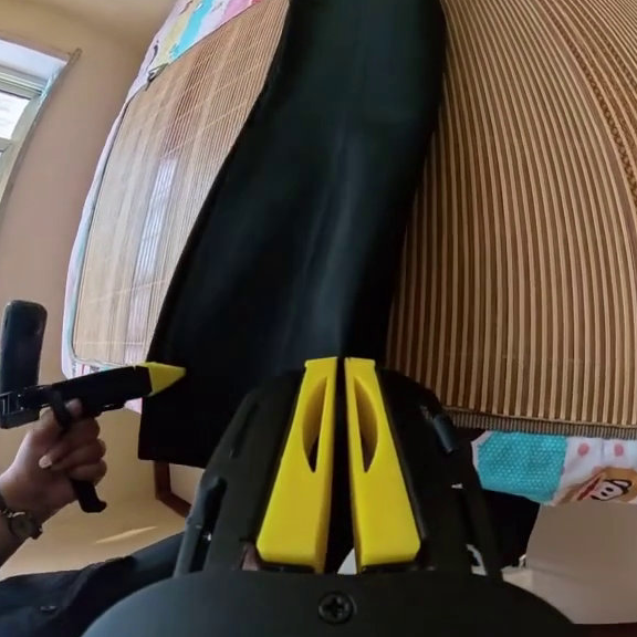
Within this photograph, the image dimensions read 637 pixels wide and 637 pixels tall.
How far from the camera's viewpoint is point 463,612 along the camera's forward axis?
0.112 ft

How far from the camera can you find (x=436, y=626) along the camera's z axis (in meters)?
0.033

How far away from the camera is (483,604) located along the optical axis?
0.035 meters

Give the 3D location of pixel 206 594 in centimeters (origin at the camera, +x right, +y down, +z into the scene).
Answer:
(-2.1, 4.7, 3.9)

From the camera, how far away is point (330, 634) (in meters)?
0.033

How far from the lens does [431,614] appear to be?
0.035 meters

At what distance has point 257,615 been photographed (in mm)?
36

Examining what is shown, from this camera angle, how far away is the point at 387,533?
56 millimetres

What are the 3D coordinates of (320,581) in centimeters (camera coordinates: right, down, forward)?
(0.0, 4.5, 4.2)

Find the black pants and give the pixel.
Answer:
[325, 158]

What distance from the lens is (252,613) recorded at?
0.036 meters
